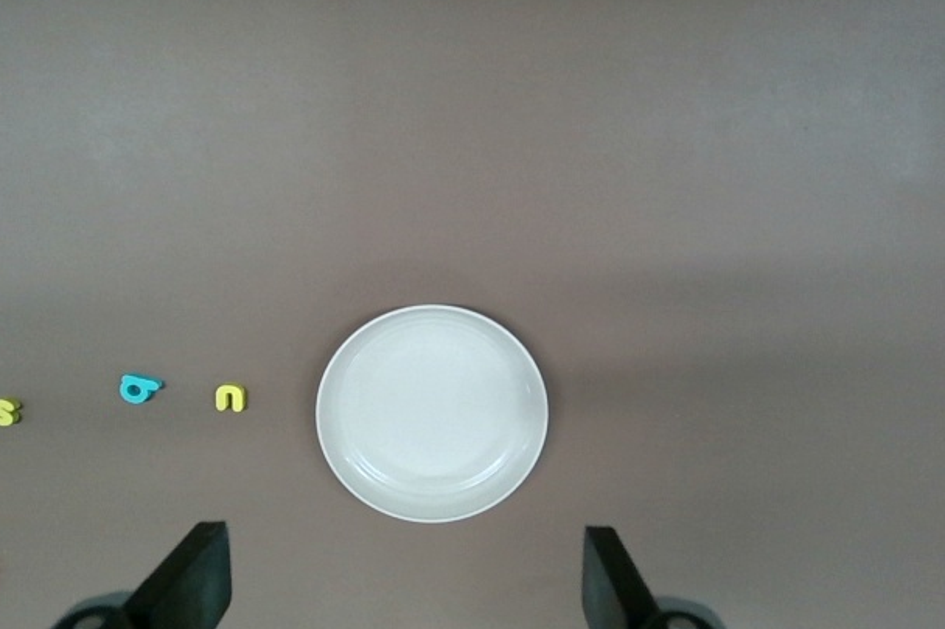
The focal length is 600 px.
Input: What is the remaining forward travel for the fingers to reach the plate at (432,399), in cm? Answer in JSON.
Output: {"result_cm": 36.5}
